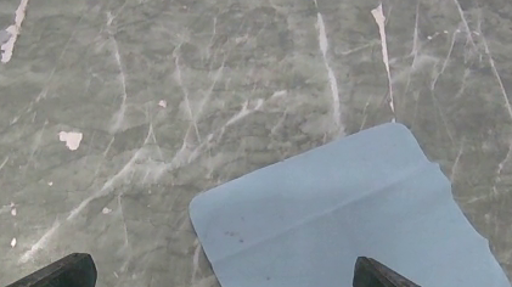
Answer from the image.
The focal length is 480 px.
(1) How far is the light blue cloth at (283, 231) from where the picture was taken? Answer in mm. A rough figure will do.
Solution: 246
(2) How big is the sideways gap from the hand to the light blue cloth, and which way? Answer in mm. A rough figure will do. Positive means right.
Solution: 20
